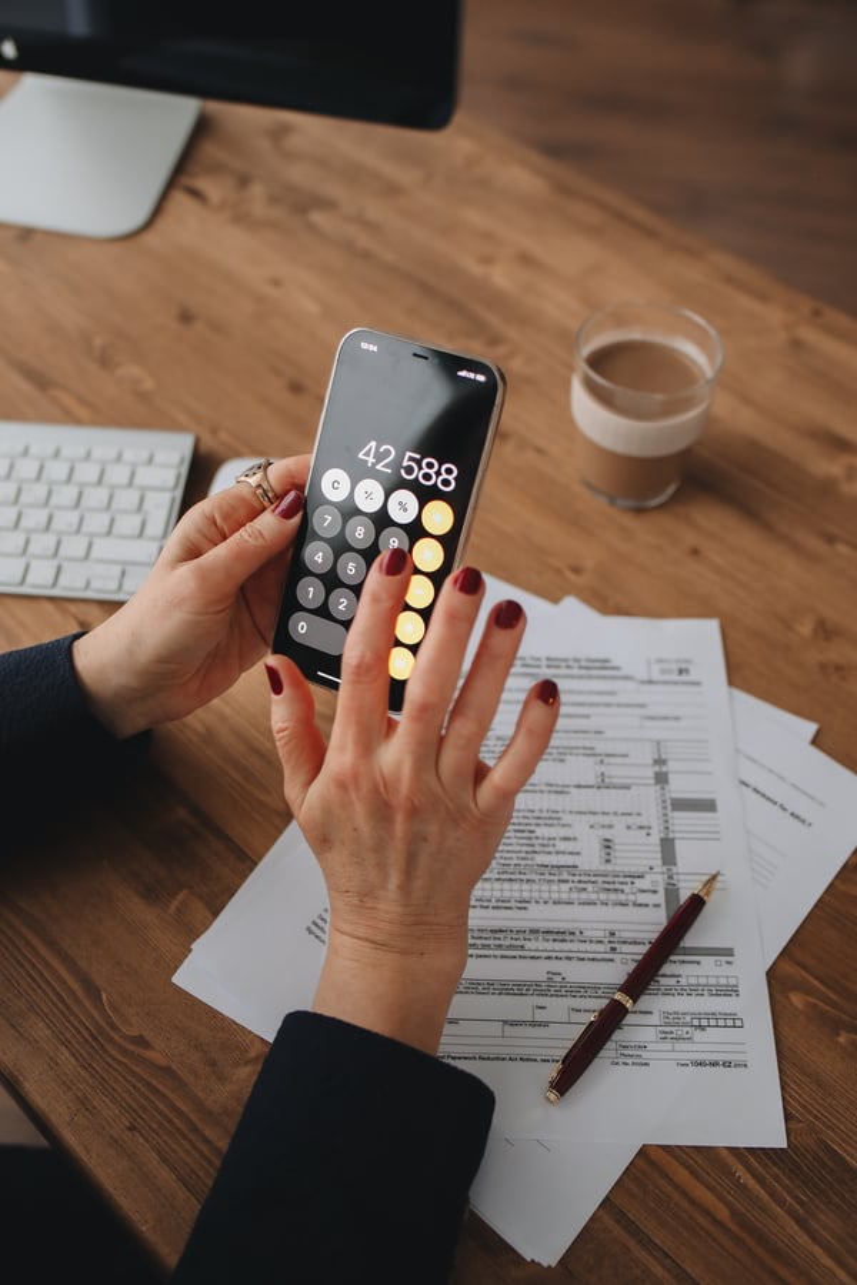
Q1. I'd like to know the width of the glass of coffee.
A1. 7.0 centimetres

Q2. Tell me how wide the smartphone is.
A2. 7.4 centimetres

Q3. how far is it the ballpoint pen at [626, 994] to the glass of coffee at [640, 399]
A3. 28.7 centimetres

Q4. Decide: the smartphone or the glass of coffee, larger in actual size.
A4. the smartphone

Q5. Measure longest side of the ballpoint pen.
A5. 11.6 centimetres

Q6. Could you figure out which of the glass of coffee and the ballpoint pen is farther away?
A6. the glass of coffee

